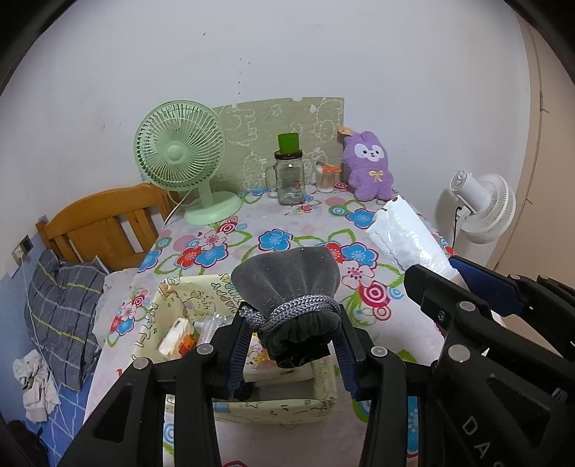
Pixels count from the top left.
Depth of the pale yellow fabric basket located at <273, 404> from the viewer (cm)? It's roughly 13.7 centimetres from the lens.
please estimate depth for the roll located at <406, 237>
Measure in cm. About 11.3 centimetres from the camera.
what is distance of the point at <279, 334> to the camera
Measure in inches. Around 3.4 inches.
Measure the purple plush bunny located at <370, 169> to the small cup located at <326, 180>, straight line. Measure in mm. Straight line: 133 millimetres.
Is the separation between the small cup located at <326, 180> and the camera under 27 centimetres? No.
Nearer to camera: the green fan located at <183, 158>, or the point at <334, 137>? The green fan located at <183, 158>.
